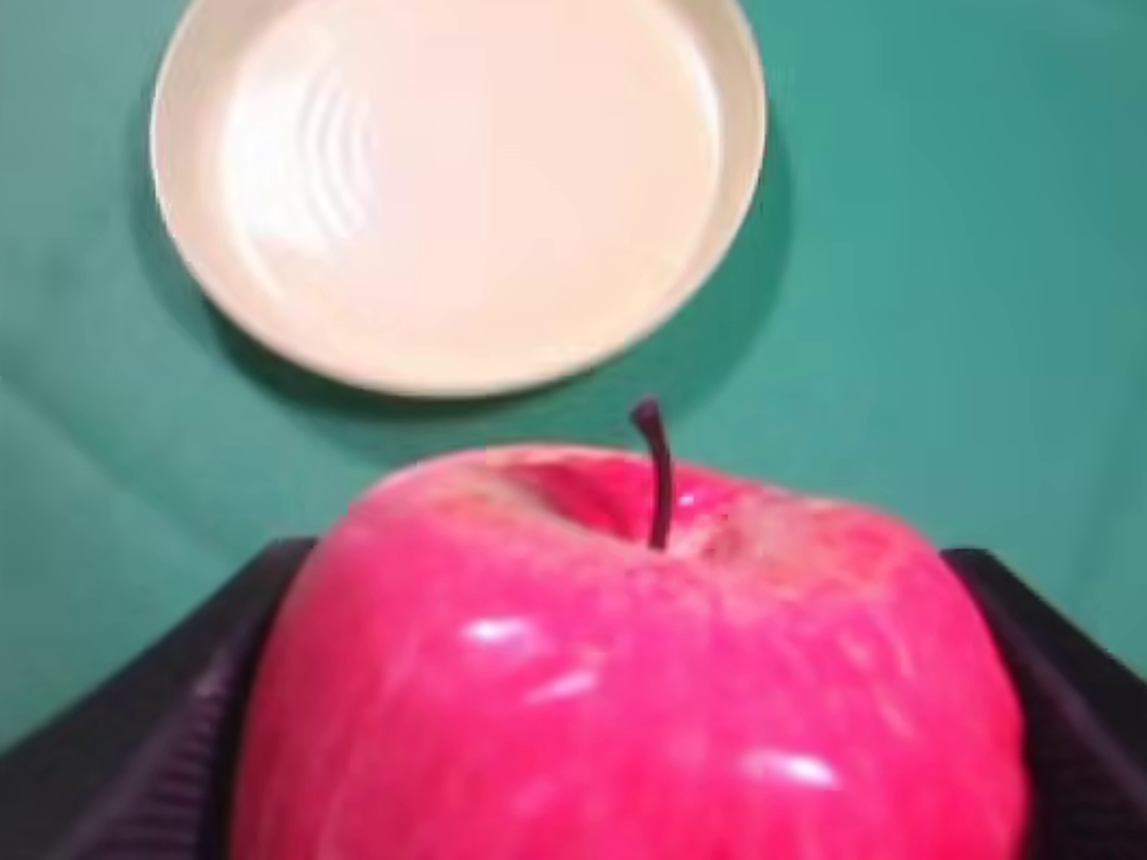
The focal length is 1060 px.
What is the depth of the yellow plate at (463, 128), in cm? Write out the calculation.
True size ≈ 18.1 cm
Opposite edges: (150, 128), (763, 128)
Size in the image = 763 - 150 = 613 px
Distance = focal length * true size / size in the image = 1060 * 18.1 / 613 = 31.3 cm
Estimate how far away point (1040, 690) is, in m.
0.089
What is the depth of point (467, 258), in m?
0.318
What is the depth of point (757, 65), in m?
0.332
